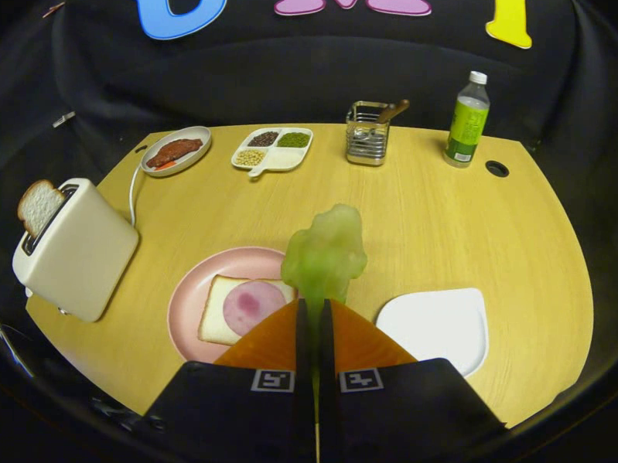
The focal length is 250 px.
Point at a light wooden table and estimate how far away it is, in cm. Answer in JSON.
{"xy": [434, 224], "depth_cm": 36.7}
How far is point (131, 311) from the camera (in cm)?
27.2
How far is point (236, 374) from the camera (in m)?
0.062
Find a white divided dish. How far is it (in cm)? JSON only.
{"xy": [273, 148], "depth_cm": 54.8}
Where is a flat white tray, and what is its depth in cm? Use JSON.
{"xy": [434, 328], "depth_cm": 23.9}
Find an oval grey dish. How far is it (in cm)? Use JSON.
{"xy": [175, 151], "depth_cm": 59.4}
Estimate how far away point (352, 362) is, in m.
0.078
